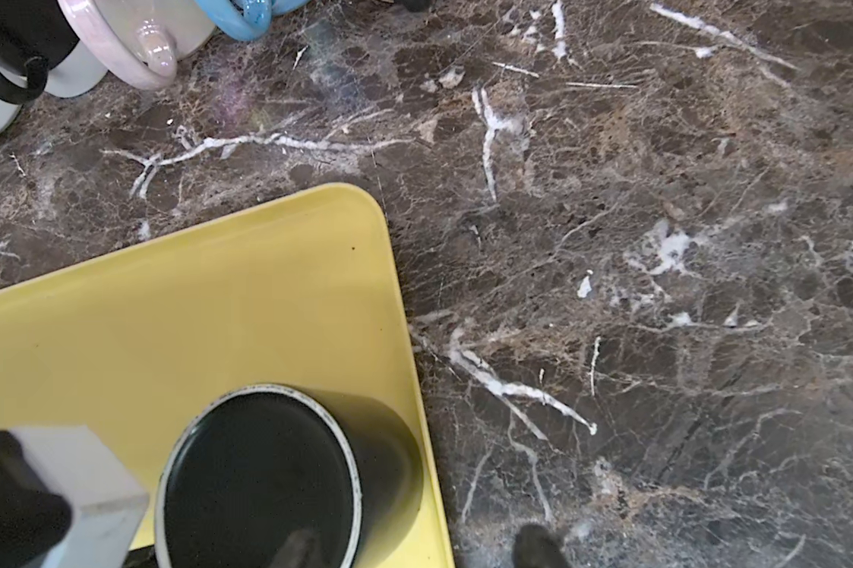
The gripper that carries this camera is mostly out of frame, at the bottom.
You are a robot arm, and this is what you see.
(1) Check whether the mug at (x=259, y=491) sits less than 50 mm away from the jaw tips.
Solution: no
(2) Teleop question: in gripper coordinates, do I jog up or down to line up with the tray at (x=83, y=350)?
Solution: down
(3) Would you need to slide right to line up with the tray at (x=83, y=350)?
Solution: no
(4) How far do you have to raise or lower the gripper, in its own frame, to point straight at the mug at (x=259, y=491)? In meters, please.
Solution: 0.057 m down
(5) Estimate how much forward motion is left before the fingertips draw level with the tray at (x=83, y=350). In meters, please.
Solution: 0.206 m
